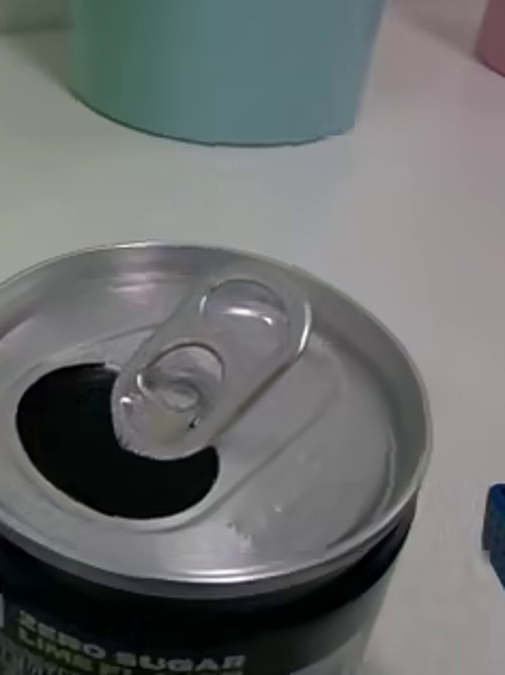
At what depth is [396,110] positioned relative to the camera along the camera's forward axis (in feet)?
1.433

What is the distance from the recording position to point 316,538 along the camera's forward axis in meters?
0.080

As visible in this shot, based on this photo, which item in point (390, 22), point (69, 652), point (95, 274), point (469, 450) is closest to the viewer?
point (69, 652)

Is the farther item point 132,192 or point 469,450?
point 132,192

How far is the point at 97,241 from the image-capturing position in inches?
11.82

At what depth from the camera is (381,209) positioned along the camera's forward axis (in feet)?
1.136

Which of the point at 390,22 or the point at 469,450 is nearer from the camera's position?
the point at 469,450

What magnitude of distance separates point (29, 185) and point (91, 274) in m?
0.237

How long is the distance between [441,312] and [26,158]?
0.181 metres

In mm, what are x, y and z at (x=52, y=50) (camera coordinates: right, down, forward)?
(-110, -159, 449)

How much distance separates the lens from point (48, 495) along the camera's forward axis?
0.080 m

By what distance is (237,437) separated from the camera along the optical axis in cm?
9.0

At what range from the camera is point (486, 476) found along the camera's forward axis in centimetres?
22.7

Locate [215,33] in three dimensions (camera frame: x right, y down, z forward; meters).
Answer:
(-0.015, -0.127, 0.345)

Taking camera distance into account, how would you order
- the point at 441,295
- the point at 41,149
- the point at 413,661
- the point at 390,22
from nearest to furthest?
1. the point at 413,661
2. the point at 441,295
3. the point at 41,149
4. the point at 390,22

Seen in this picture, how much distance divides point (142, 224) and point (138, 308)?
0.703 feet

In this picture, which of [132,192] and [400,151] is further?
[400,151]

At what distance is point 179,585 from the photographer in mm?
74

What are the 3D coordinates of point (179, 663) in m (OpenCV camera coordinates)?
(-0.007, 0.029, 0.078)

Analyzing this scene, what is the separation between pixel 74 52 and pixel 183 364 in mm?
338

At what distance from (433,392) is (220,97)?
0.176 m

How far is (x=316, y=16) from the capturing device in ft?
1.152

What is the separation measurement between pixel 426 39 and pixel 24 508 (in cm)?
52.7
